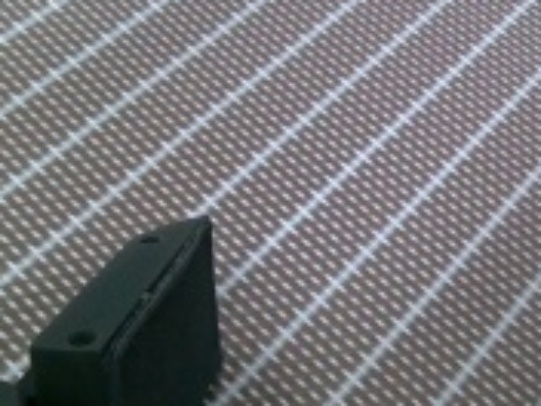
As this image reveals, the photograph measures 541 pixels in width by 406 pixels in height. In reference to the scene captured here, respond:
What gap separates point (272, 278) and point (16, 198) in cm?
4.5

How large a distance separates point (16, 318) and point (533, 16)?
114 millimetres

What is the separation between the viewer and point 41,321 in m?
0.110

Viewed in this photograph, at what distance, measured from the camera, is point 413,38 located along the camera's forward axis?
0.438 ft

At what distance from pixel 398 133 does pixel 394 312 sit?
35 millimetres

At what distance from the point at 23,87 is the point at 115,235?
34 mm

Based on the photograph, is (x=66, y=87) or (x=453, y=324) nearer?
(x=453, y=324)

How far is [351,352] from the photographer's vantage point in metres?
0.106

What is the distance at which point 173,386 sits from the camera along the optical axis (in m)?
0.078

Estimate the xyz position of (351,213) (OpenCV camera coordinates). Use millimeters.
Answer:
(15, 2, 117)

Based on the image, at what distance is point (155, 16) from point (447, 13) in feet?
0.192

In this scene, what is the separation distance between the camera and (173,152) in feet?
0.402

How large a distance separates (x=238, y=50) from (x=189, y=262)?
0.061m

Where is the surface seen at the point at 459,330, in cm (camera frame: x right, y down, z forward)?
(3.2, 2.1, 10.8)

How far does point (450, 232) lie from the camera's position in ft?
0.378

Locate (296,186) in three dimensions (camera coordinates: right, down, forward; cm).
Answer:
(0.5, -0.3, 11.9)

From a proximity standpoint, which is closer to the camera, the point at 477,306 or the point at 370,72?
the point at 477,306

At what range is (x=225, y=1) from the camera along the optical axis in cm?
13.7

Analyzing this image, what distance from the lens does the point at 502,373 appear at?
10.4 centimetres

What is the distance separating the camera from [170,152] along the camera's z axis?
4.83 inches
